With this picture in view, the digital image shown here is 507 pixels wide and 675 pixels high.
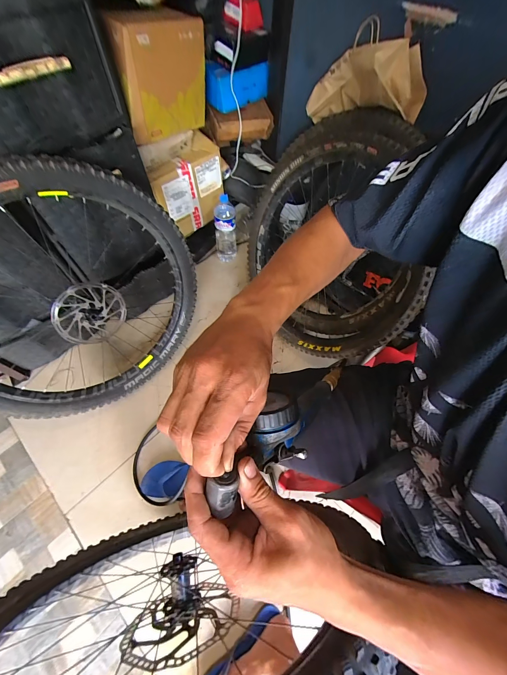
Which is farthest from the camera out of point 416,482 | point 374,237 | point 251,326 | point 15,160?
point 15,160

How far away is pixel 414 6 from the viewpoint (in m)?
0.65

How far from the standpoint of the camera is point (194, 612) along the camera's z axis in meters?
0.46

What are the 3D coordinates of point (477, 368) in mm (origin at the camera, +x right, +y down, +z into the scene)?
(191, 26, 238)

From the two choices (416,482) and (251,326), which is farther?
(416,482)

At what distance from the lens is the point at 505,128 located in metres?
0.18

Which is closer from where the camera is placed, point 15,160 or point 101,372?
point 15,160

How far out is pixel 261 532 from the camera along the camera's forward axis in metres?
0.22

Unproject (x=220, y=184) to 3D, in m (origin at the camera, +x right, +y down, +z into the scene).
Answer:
(-0.128, -0.590, 1.074)

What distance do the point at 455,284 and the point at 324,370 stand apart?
27.6 centimetres

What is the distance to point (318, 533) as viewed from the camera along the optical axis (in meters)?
0.21

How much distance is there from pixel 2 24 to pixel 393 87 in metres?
0.83

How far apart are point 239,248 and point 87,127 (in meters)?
0.76

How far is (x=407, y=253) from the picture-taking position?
1.022 feet

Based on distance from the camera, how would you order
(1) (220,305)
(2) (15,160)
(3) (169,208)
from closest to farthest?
(2) (15,160), (3) (169,208), (1) (220,305)

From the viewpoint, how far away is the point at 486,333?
22.6cm

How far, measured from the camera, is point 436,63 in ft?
2.23

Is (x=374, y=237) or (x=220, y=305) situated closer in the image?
(x=374, y=237)

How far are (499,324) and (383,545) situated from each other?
0.44 meters

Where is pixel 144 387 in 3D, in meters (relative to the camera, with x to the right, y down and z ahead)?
(-0.387, 0.176, 0.984)

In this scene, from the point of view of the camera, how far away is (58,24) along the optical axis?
517 mm

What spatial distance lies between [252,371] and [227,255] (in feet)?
3.80

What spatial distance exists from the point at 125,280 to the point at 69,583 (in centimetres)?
83.5
